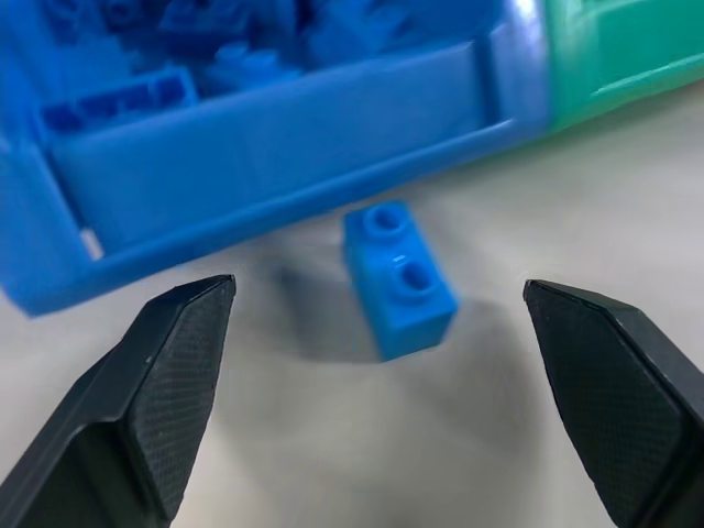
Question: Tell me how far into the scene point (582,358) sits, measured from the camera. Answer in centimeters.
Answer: 7.8 centimeters

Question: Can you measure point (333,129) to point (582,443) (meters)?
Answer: 0.071 meters

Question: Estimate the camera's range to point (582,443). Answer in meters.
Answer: 0.077 meters

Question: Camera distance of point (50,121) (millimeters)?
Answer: 73 millimeters

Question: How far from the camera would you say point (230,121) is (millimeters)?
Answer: 71 millimeters

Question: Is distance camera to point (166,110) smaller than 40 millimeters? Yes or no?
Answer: no

